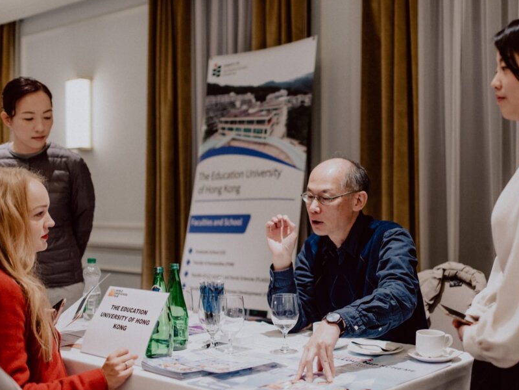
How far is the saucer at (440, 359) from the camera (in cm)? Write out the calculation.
Edge pixels: (408, 354), (460, 354)
True size ≈ 13.4 cm
Size in the image = 460 - 408 = 52 px
Focal length ≈ 630 px
Distance from the camera = focal length · true size / size in the image = 630 · 13.4 / 52 = 162.3 cm
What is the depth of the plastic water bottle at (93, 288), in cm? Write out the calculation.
Edge pixels: (90, 257), (90, 319)
True size ≈ 22.8 cm
Size in the image = 319 - 257 = 62 px
Distance from the camera = focal length · true size / size in the image = 630 · 22.8 / 62 = 231.7 cm
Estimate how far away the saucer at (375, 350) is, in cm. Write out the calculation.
Edge pixels: (347, 346), (401, 351)
True size ≈ 14.3 cm
Size in the image = √((401 - 347)² + (351 - 346)²) = 54 px
Distance from the camera = focal length · true size / size in the image = 630 · 14.3 / 54 = 166.8 cm
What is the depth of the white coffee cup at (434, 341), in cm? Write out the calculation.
Edge pixels: (415, 343), (452, 343)
True size ≈ 9.3 cm
Size in the image = 452 - 415 = 37 px
Distance from the camera = focal length · true size / size in the image = 630 · 9.3 / 37 = 158.4 cm
